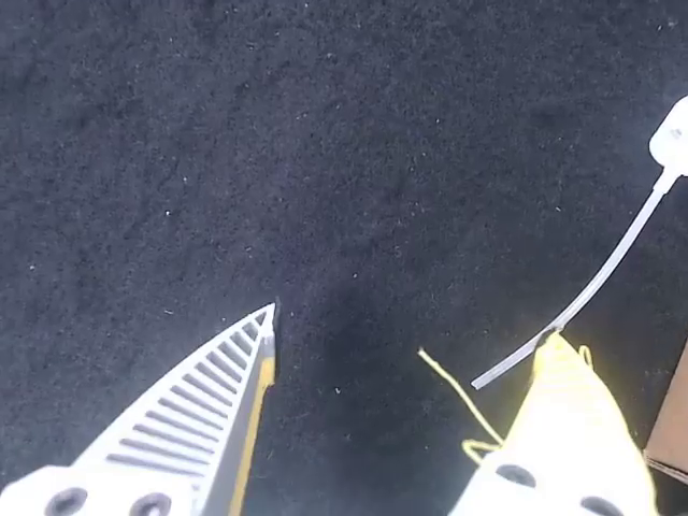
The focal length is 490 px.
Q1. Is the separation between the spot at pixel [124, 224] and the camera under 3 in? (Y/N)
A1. N

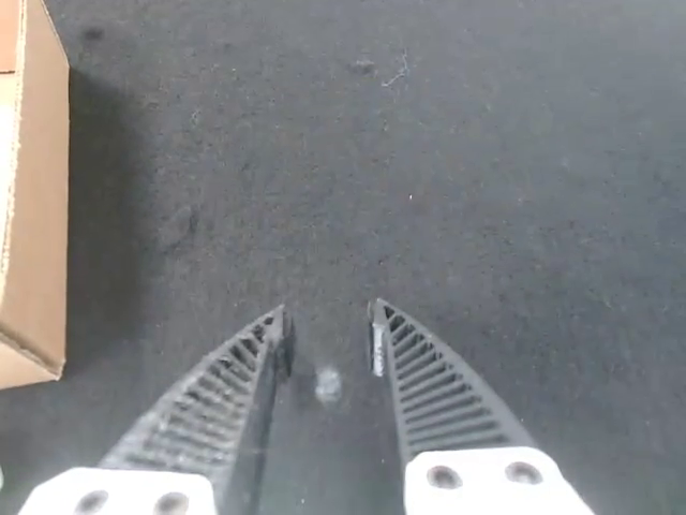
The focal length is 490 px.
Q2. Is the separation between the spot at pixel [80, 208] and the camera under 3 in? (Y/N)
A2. N

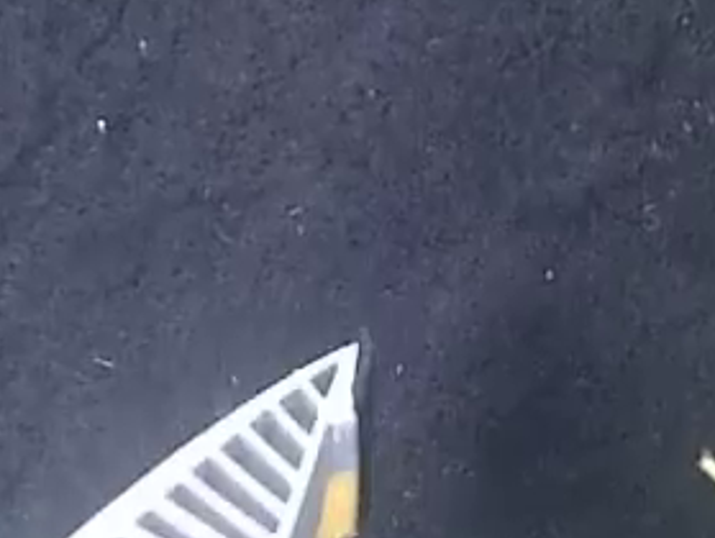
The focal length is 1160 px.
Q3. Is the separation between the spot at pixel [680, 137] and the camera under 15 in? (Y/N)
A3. Y

